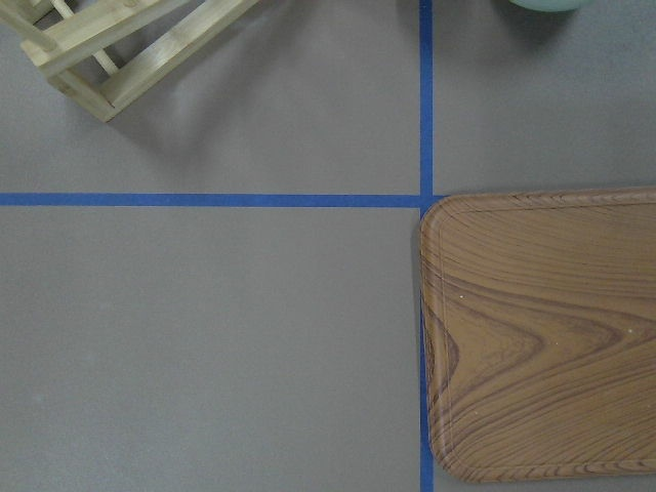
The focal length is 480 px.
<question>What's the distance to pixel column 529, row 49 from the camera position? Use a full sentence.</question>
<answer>The distance from the camera to pixel column 529, row 49 is 380 mm.</answer>
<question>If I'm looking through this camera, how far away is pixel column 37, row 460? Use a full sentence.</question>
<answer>From where the picture was taken, pixel column 37, row 460 is about 370 mm away.</answer>
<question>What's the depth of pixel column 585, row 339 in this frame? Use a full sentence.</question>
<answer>From the look of it, pixel column 585, row 339 is 360 mm from the camera.</answer>
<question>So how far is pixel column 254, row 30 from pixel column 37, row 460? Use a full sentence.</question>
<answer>A string stretched from pixel column 254, row 30 to pixel column 37, row 460 would measure 381 mm.</answer>
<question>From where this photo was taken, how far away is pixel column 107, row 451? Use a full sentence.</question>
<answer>Relative to the camera, pixel column 107, row 451 sits at a depth of 370 mm.</answer>
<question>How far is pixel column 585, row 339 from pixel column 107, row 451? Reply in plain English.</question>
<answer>Straight-line distance, pixel column 585, row 339 to pixel column 107, row 451: 378 mm.</answer>
